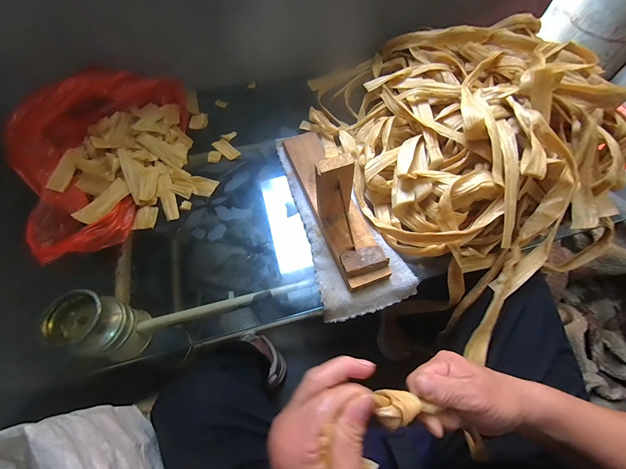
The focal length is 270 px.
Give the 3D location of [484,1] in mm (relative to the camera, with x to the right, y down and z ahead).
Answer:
(352, -477, 558)

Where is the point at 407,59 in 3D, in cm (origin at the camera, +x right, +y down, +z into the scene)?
(17.9, -33.2, 51.8)

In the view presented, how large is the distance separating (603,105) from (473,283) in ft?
0.923

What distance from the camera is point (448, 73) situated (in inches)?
17.32

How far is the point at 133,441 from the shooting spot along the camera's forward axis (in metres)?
0.286

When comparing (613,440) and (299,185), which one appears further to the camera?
(299,185)

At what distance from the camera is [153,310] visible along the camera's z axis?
0.775 meters

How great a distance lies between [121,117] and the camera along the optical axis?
0.481 meters

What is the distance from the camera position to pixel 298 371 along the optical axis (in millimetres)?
707

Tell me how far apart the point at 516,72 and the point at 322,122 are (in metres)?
0.292

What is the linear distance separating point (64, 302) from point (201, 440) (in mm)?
255

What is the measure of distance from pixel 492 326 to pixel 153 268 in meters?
0.848

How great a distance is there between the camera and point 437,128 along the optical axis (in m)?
0.388

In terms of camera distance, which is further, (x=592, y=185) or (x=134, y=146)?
(x=134, y=146)

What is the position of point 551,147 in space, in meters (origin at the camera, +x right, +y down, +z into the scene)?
(0.297, -0.108, 0.339)

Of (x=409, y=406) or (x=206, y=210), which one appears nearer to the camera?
(x=409, y=406)

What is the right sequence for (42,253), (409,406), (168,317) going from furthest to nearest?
(168,317)
(42,253)
(409,406)

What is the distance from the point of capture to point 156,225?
1.336 ft

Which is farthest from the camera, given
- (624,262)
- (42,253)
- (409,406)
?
(624,262)

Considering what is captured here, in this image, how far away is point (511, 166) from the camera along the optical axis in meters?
0.340

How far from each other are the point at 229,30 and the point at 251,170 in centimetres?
27.0

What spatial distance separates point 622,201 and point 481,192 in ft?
2.039

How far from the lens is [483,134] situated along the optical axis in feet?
1.163
